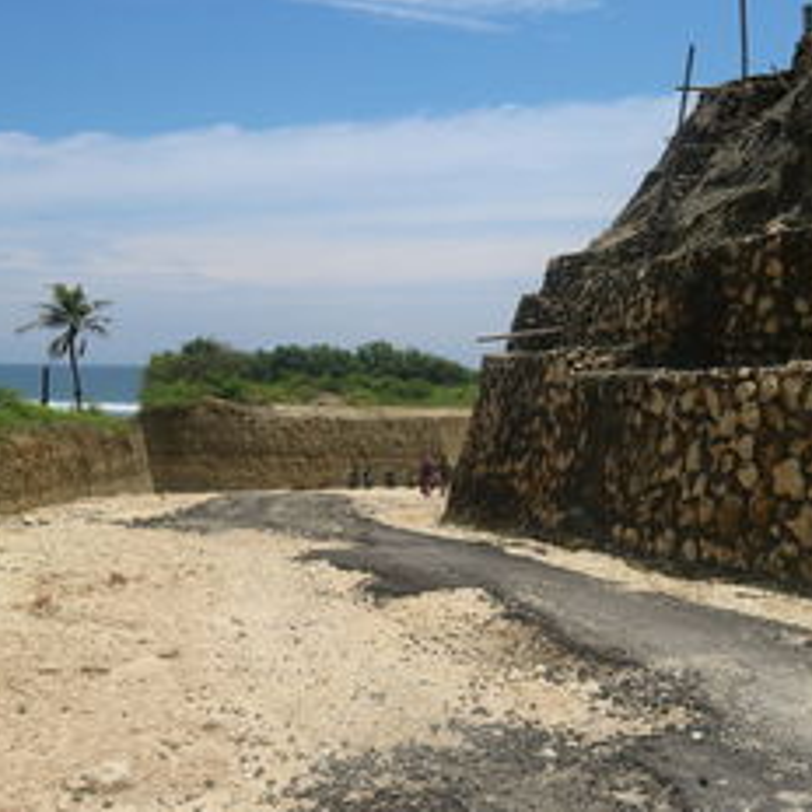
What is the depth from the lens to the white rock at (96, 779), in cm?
528.5
